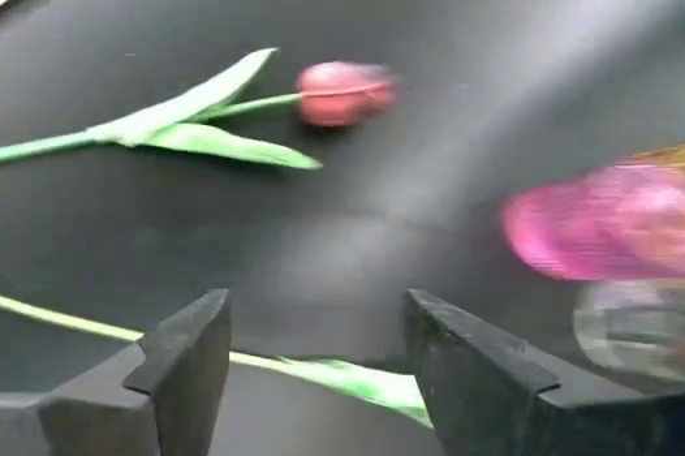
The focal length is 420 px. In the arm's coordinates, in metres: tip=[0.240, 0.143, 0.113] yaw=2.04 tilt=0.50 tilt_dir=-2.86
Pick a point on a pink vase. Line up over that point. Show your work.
Pink vase: pixel (607, 223)
Where the gripper would land: (280, 303)
Offset right in the picture: about 0.154 m
Offset up in the picture: about 0.038 m
Picture right, in the arm's axes = (cos(yaw), sin(yaw)) = (cos(2.04), sin(2.04)) = (-0.452, 0.892)
Picture up, in the arm's axes = (-sin(yaw), cos(yaw)) = (-0.892, -0.452)
Move = offset right * picture right + offset up * picture up = 0.154 * (-0.452, 0.892) + 0.038 * (-0.892, -0.452) = (-0.104, 0.120) m
Target = tip + move = (0.240, 0.143) + (-0.104, 0.120) = (0.136, 0.263) m
Length of the move = sqrt((-0.104)^2 + 0.120^2) = 0.159 m
Lined up before the move (within 0.02 m)? 0.159 >= 0.02, so no
